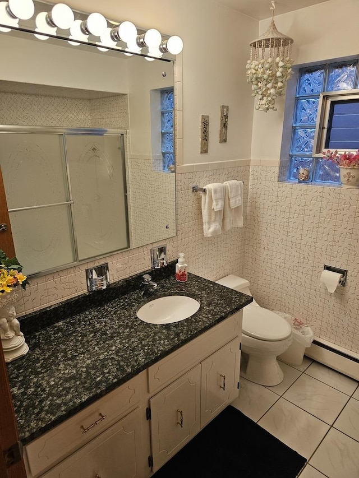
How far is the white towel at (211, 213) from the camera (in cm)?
205.5
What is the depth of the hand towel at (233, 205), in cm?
218.2
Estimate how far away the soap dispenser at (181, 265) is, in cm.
192.5
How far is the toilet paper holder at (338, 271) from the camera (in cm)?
211.3
